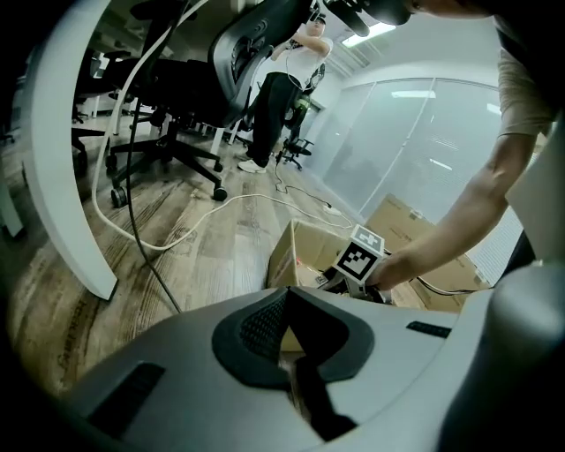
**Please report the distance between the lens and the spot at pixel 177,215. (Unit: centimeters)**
37.0

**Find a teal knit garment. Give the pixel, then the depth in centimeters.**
Not in the image.

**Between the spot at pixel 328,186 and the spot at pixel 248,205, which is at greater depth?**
spot at pixel 328,186

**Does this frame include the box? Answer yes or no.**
Yes.

